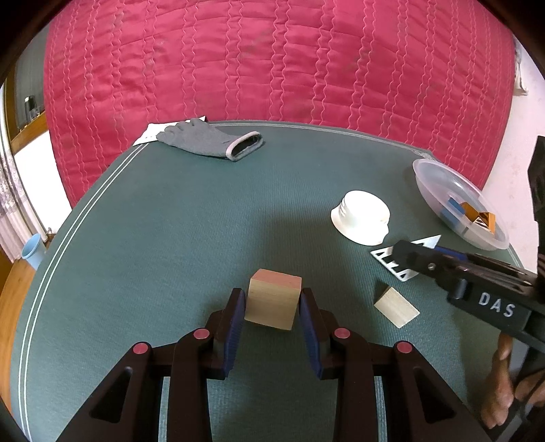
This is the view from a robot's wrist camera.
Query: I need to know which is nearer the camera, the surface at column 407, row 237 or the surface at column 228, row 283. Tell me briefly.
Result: The surface at column 228, row 283, I think.
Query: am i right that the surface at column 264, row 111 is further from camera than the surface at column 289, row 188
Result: yes
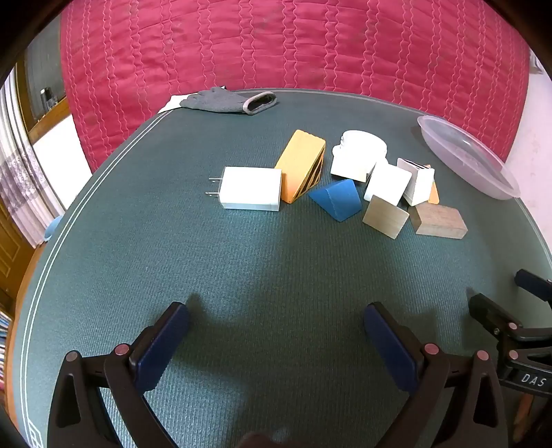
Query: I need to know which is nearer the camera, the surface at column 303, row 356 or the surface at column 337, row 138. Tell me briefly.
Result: The surface at column 303, row 356, I think.
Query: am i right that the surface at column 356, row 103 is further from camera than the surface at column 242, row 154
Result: yes
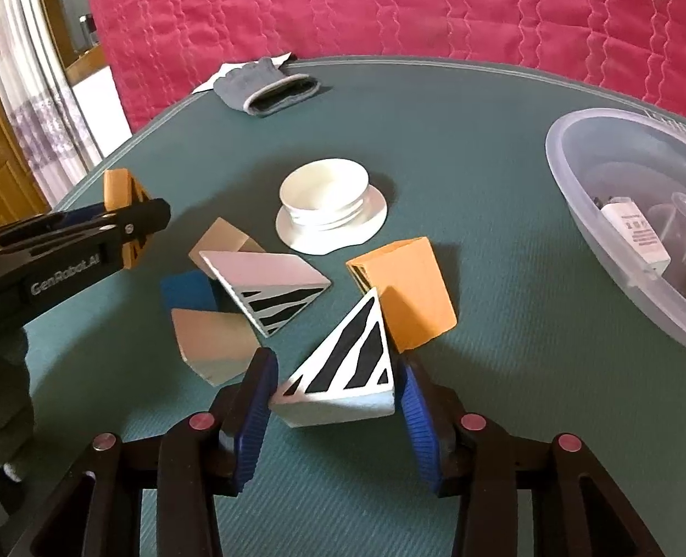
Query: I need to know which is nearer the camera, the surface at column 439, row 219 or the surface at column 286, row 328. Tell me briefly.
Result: The surface at column 286, row 328, I think.
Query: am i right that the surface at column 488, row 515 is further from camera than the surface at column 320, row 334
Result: no
